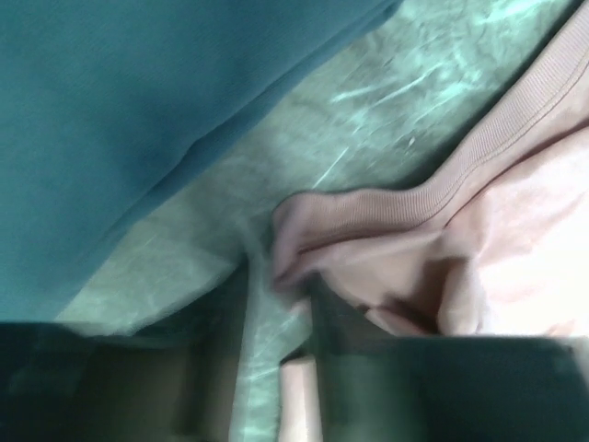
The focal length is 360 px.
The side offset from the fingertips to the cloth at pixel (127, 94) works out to 34 millimetres to the left.
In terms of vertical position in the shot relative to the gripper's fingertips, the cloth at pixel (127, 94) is further up.
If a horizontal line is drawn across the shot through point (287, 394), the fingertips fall above it.
